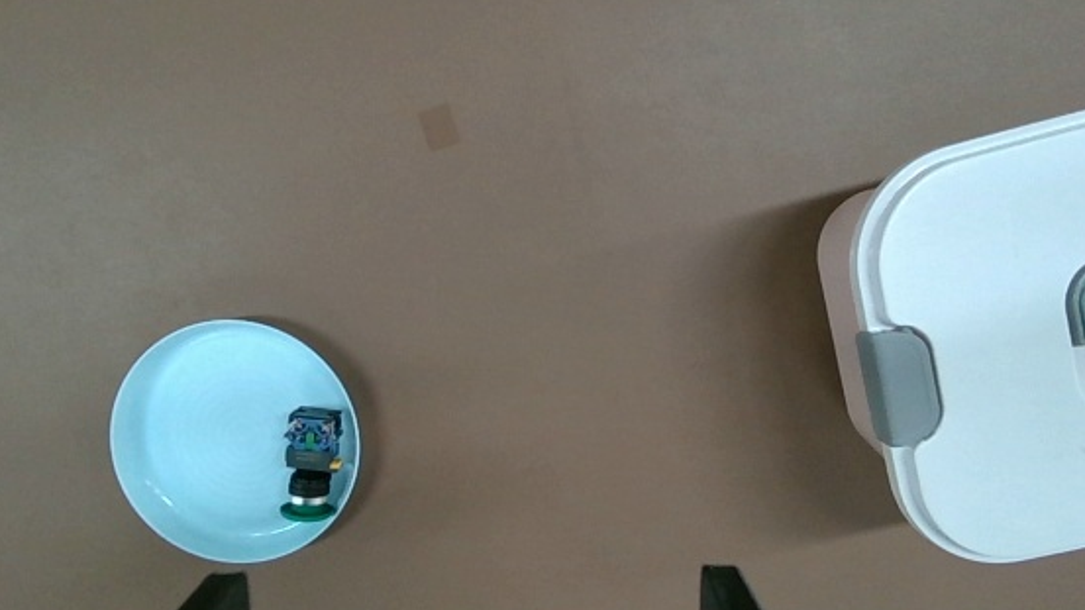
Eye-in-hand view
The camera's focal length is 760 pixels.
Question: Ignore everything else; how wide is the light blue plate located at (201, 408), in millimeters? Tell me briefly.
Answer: The estimated width of the light blue plate located at (201, 408) is 184 mm.

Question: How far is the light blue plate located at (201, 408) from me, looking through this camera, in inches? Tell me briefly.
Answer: The depth of the light blue plate located at (201, 408) is 22.5 in.

